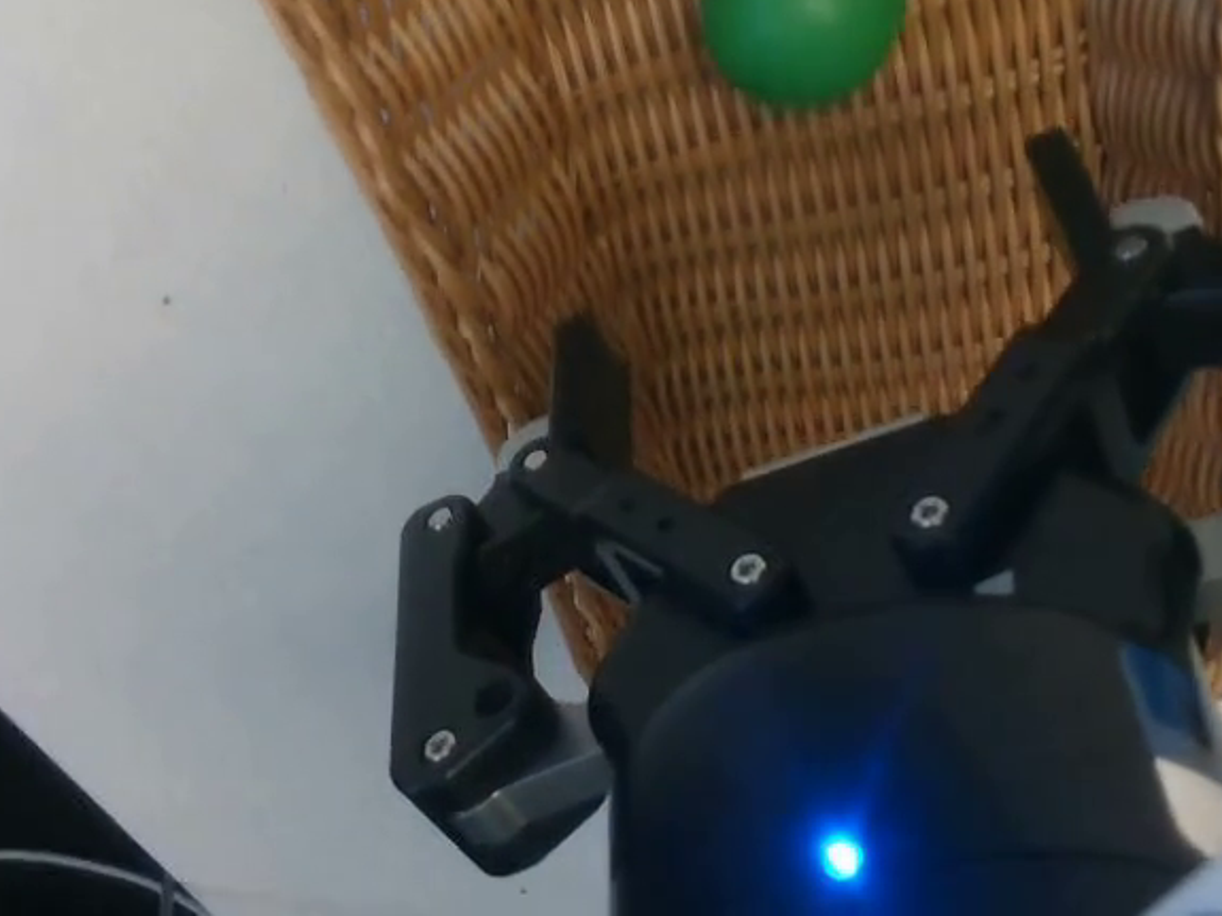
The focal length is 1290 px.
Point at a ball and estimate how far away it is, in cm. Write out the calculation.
Position in the image: (802, 1)
Endpoints: (700, 2), (906, 2)
Apparent size = 906 - 700 = 206 px
True size ≈ 4.5 cm
Depth = focal length × true size / apparent size = 1290 × 4.5 / 206 = 28.2 cm
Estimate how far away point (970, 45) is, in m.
0.302
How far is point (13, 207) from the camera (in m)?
0.371
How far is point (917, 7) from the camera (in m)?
0.296
